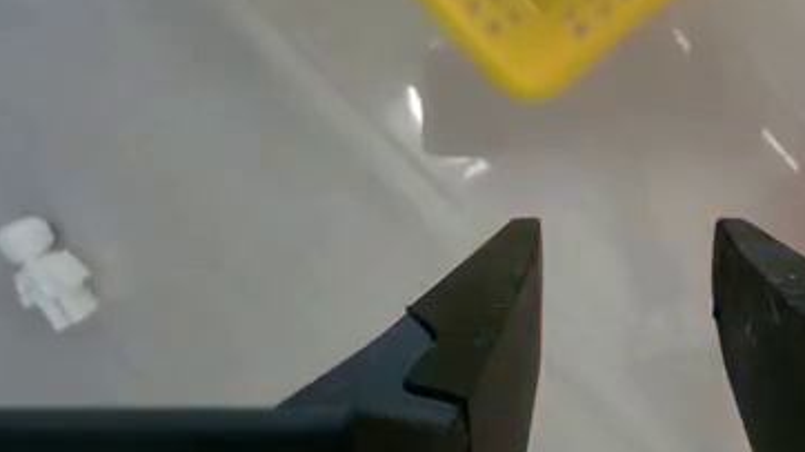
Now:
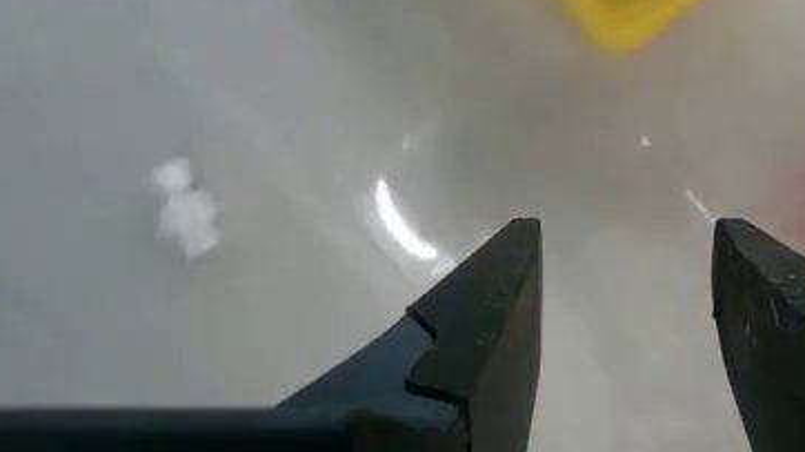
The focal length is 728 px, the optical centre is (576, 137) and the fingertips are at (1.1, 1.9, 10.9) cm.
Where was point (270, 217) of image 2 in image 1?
[150, 277]
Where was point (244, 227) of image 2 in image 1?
[126, 289]
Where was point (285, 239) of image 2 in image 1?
[172, 302]
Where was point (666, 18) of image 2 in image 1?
[610, 37]
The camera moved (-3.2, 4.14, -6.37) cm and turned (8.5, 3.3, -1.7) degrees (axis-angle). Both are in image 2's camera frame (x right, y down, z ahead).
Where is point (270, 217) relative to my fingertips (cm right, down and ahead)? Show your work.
In image 1: (150, 277)
Lens distortion: small
Corrected for the turn = (150, 277) rotated by (-8.5, -3.3, 1.7) degrees = (67, 386)
Disparity in x = 67 - 270 = -203 px
Pixels from centre = 67 - 576 = -509 px
Depth = (focal length * move right - pixels from centre * move ahead) / disparity = (728 * (-3.2) - (-509) * (-6.37)) / (-203) = (-2329.6 - 3242.33) / (-203) = -5571.93 / (-203) = 27.4 cm
Right of the camera = (x - centre x) * depth / focal length = (270 - 576) * 27.4 / 728 = -11.5 cm
Down from the camera = (y - centre y) * depth / focal length = (217 - 137) * 27.4 / 728 = 3.0 cm
From the fingertips = (right, down, depth) - fingertips = (-11.5, 3.0, 27.4) - (1.1, 1.9, 10.9) = (-12.6, 1.1, 16.5) cm
Would closing now pinch that exact spot? no
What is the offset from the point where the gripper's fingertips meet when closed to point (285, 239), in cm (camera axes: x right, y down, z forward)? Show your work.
In image 1: (172, 302)
Lens distortion: small
Corrected for the turn = (172, 302) rotated by (-8.5, -3.3, 1.7) degrees = (88, 415)
Disparity in x = 88 - 285 = -197 px
Pixels from centre = 88 - 576 = -488 px
Depth = (focal length * move right - pixels from centre * move ahead) / disparity = (728 * (-3.2) - (-488) * (-6.37)) / (-197) = (-2329.6 - 3108.56) / (-197) = -5438.16 / (-197) = 27.6 cm
Right of the camera = (x - centre x) * depth / focal length = (285 - 576) * 27.6 / 728 = -11.0 cm
Down from the camera = (y - centre y) * depth / focal length = (239 - 137) * 27.6 / 728 = 3.9 cm
From the fingertips = (right, down, depth) - fingertips = (-11.0, 3.9, 27.6) - (1.1, 1.9, 10.9) = (-12.1, 2.0, 16.7) cm
Would closing now pinch that exact spot? no
